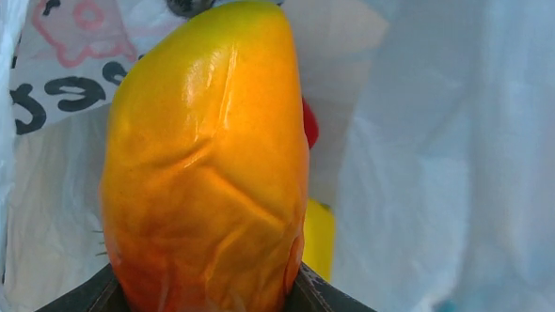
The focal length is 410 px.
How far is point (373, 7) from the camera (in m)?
0.272
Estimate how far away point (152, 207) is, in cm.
8.1
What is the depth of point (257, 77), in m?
0.081
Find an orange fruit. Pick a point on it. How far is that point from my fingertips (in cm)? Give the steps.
Where the fingertips would meet: at (212, 266), depth ~ 14.8 cm
Orange fruit: at (202, 187), depth ~ 7.9 cm
Ahead = object depth - fingertip depth = 7.9 - 14.8 = -6.9 cm
Right of the fingertips ~ -0.1 cm
Down from the fingertips ~ -2.7 cm
Distance = sqrt(ahead**2 + right**2 + down**2) = sqrt((-6.9)**2 + (-0.1)**2 + (-2.7)**2) = 7.4 cm
